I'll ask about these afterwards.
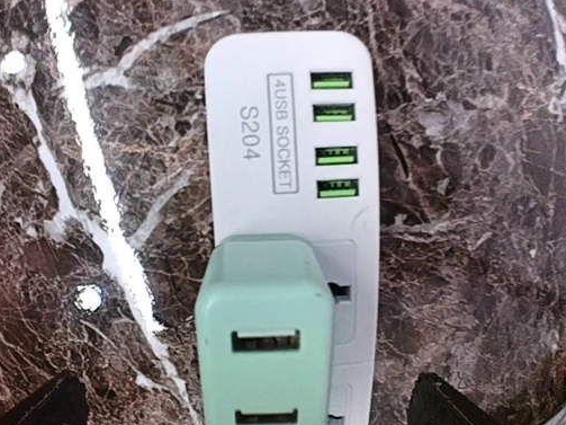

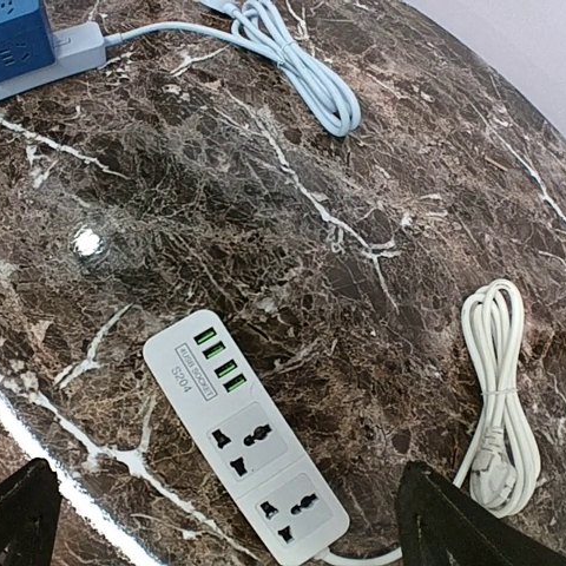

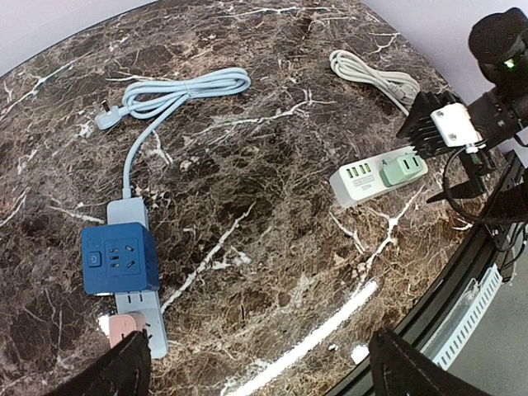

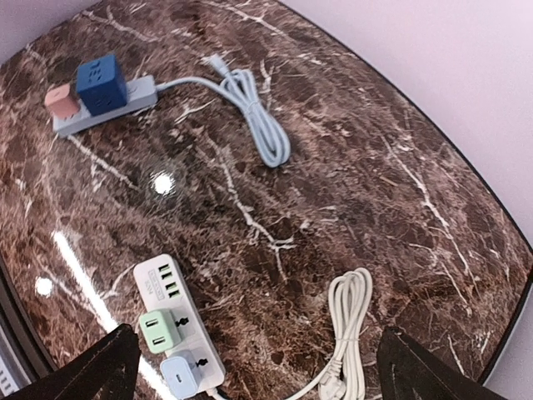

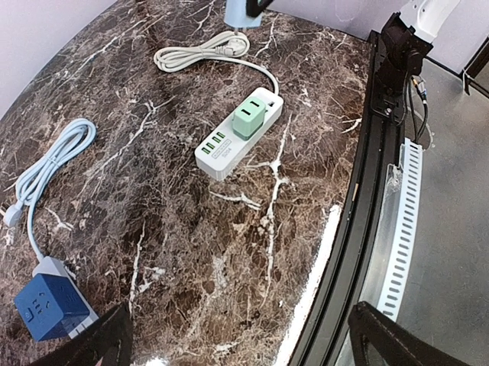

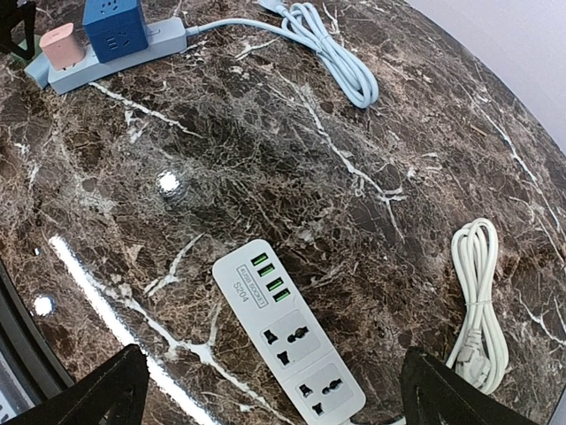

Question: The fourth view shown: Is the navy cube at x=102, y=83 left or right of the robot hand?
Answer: left

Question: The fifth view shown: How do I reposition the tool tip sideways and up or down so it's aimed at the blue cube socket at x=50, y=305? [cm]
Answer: 20.0 centimeters left, 11.3 centimeters down

